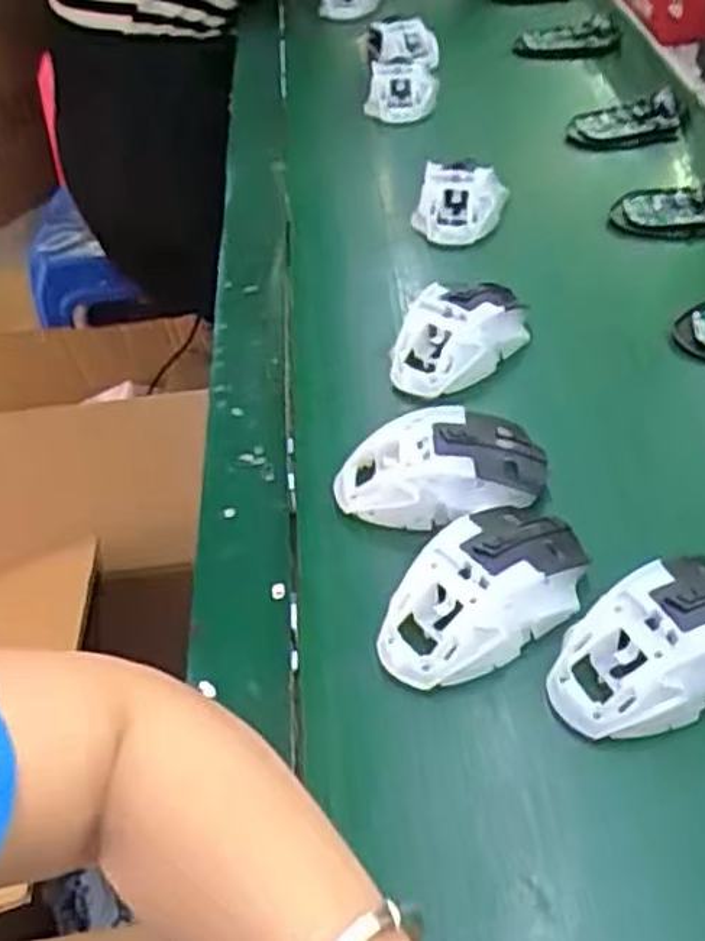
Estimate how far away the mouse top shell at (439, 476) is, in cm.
50.1
